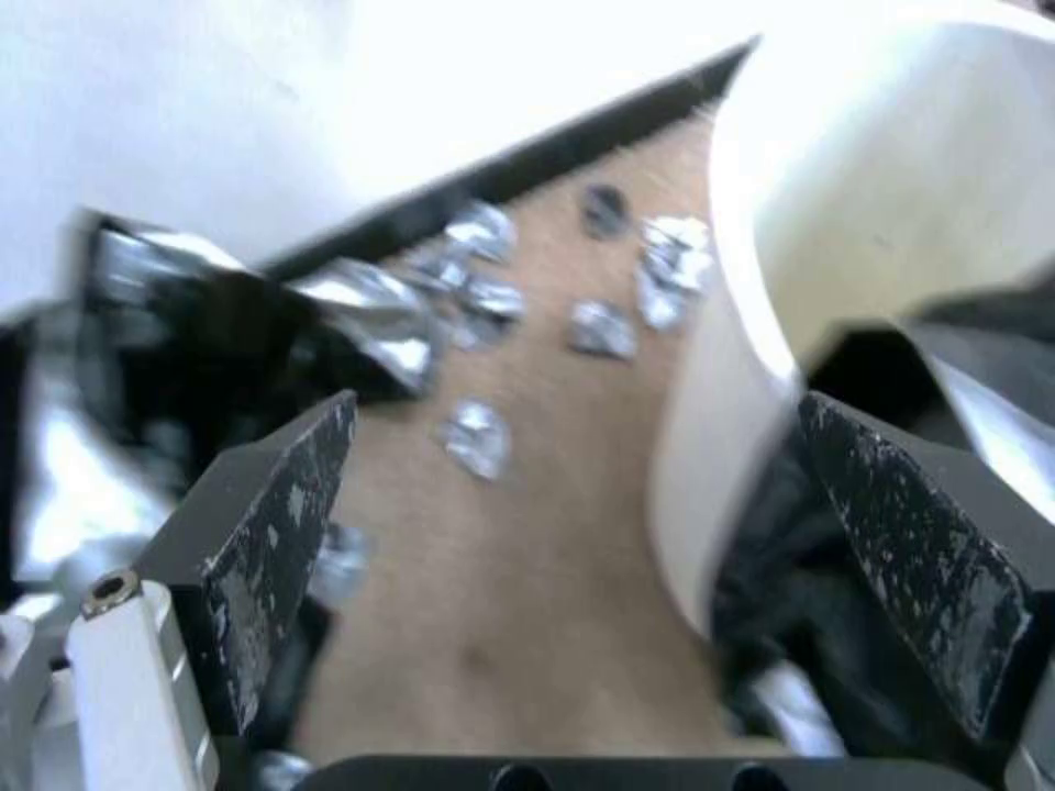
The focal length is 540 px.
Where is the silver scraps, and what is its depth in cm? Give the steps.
Location: (478, 436)
Edge pixels: (451, 418), (508, 459)
Apparent size = √((508 - 451)² + (459 - 418)²) = 70 px
True size ≈ 6.0 cm
Depth = focal length × true size / apparent size = 540 × 6.0 / 70 = 46.3 cm
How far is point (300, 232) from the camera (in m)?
0.483
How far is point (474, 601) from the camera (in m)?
0.437
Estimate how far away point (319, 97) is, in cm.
41.5
